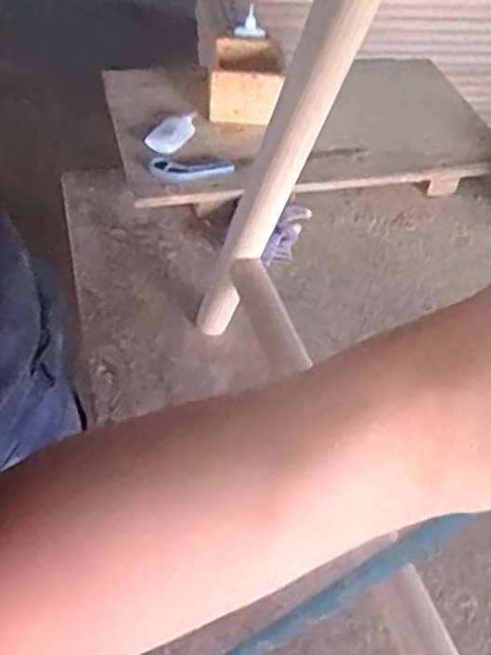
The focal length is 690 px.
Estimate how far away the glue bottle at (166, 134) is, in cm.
100.0
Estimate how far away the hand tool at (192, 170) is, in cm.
94.3
